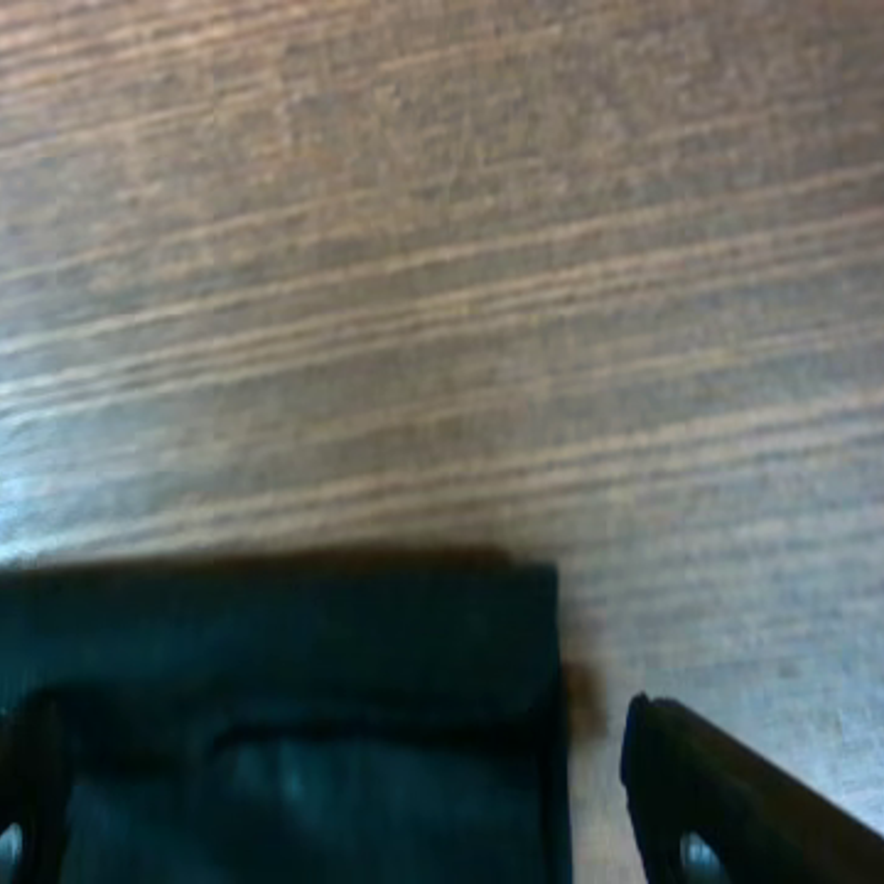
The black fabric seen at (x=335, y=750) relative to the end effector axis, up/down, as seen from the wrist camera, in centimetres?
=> down: 1.1
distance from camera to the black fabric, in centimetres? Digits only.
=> 10.7
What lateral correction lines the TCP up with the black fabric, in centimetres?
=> left: 0.4
